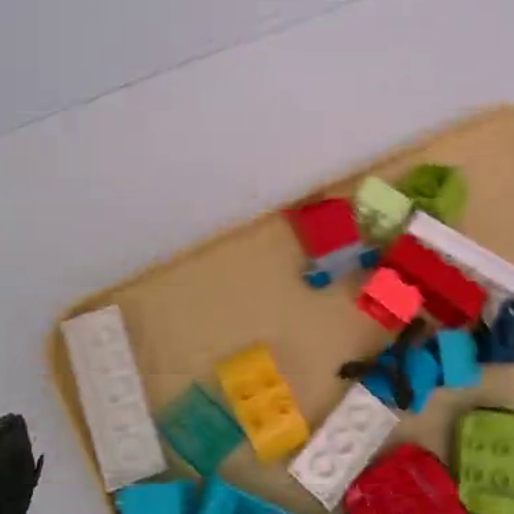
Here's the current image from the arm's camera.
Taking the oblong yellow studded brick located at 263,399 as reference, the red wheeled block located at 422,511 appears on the right side in the photo.
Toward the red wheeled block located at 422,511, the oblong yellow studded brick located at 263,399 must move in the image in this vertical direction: down.
